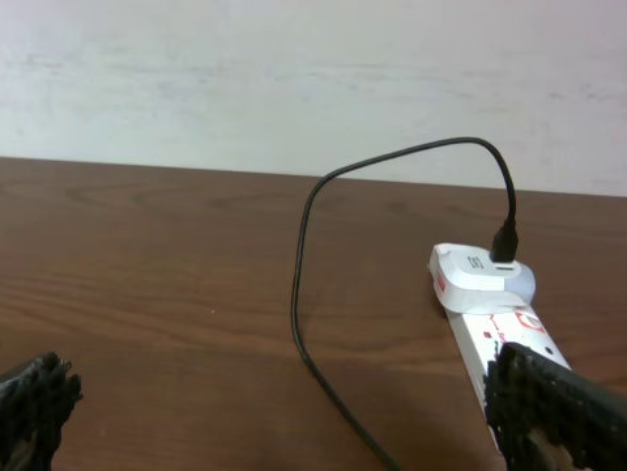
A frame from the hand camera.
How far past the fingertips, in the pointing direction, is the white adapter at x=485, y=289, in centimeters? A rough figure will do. About 21 centimeters along the axis.
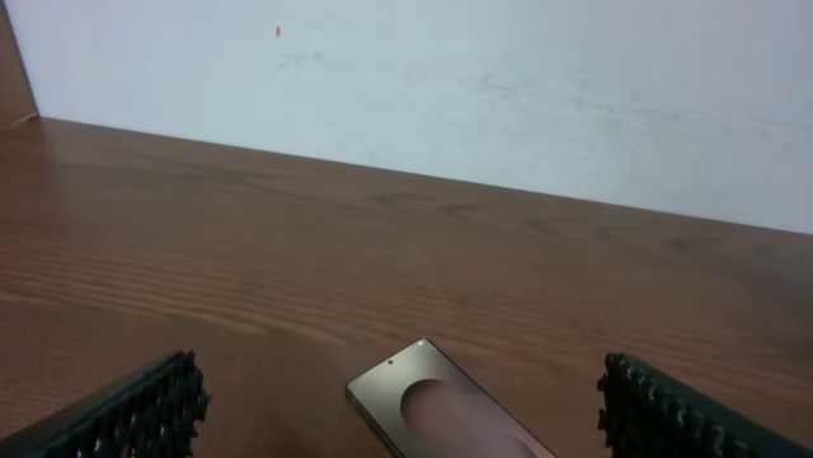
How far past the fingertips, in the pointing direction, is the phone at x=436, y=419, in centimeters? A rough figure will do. About 11 centimeters along the axis.
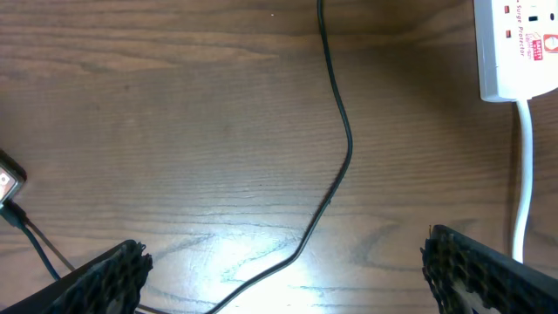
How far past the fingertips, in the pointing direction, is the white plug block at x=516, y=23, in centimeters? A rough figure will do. About 21 centimeters along the axis.
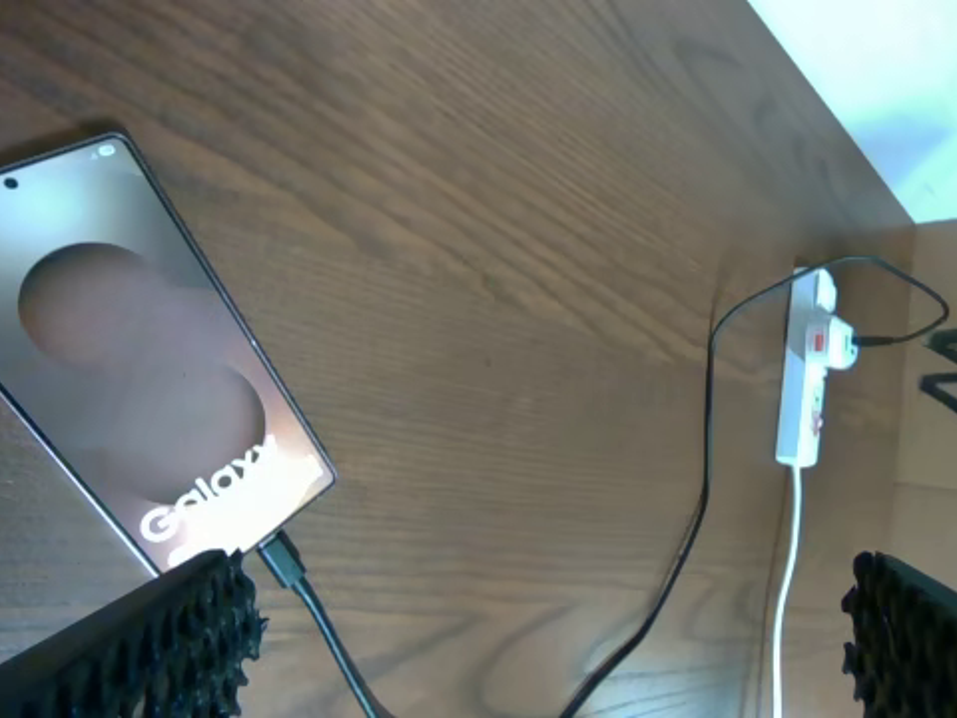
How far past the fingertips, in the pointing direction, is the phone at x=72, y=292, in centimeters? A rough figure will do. About 14 centimeters along the axis.
